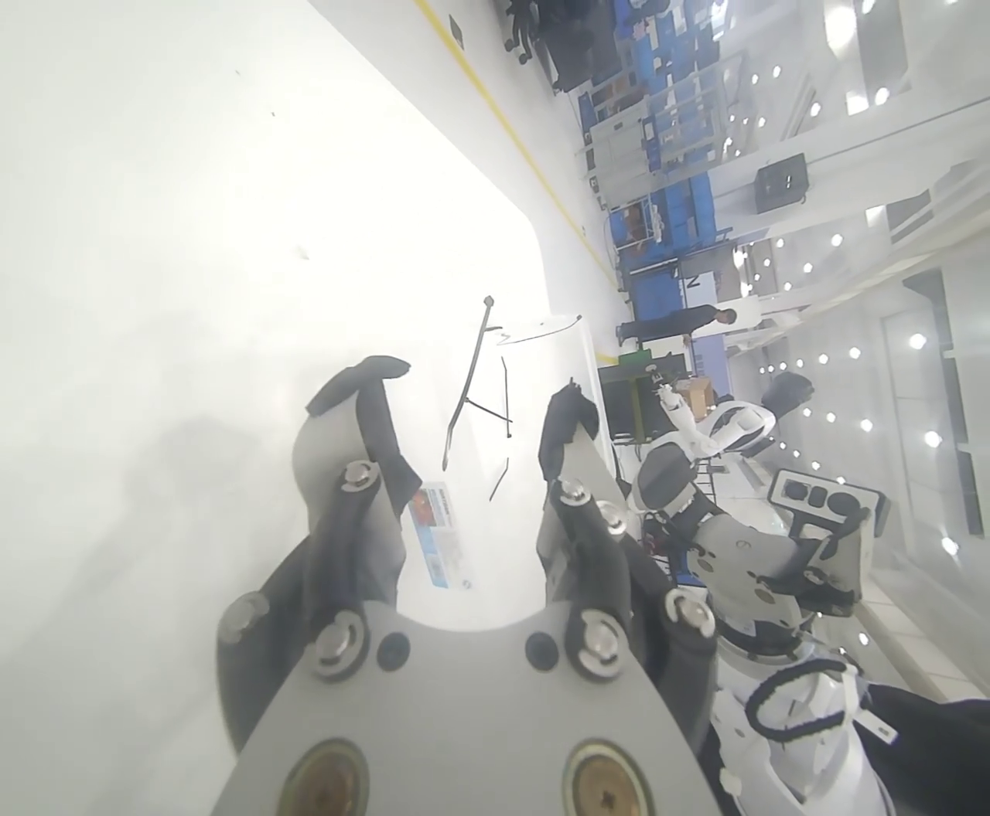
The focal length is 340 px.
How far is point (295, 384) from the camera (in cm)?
19.7
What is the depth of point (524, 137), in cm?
265.4
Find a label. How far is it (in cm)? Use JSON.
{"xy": [435, 525], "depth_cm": 18.0}
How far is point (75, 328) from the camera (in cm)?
12.7
